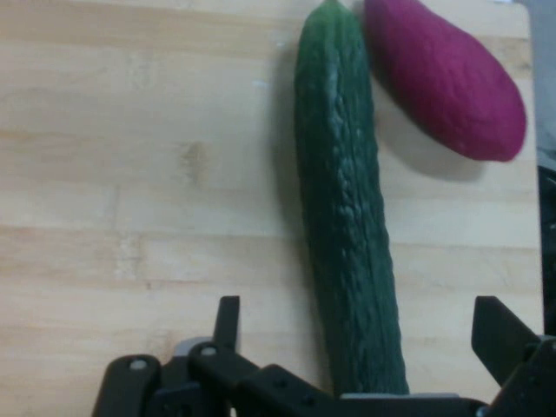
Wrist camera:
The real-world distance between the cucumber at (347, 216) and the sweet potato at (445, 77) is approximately 3 in.
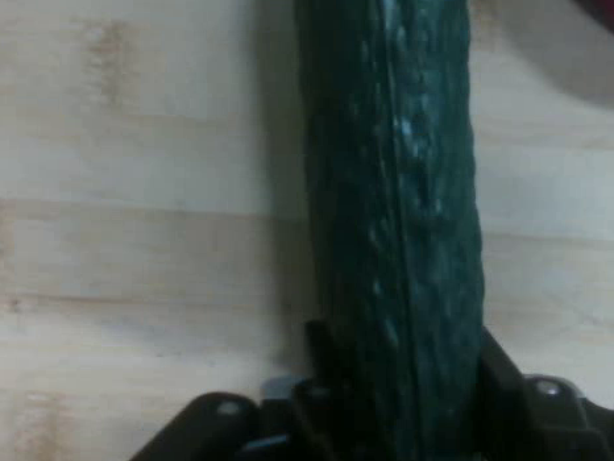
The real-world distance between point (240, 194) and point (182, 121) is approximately 1 in.
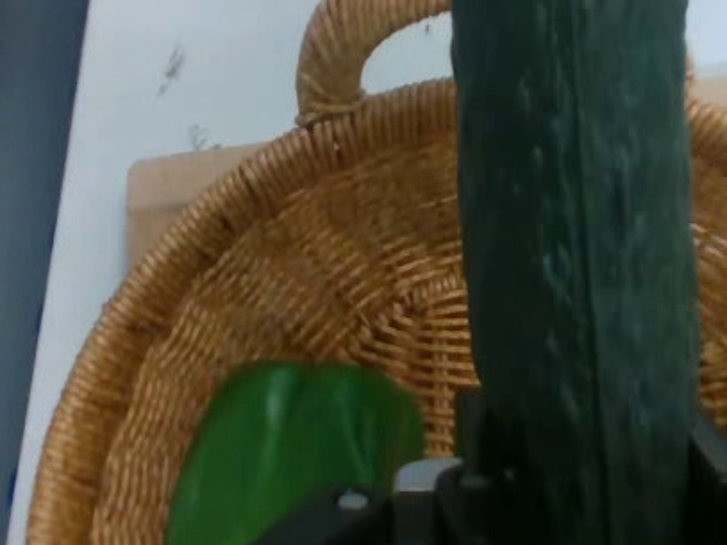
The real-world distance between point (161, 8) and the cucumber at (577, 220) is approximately 13 in.
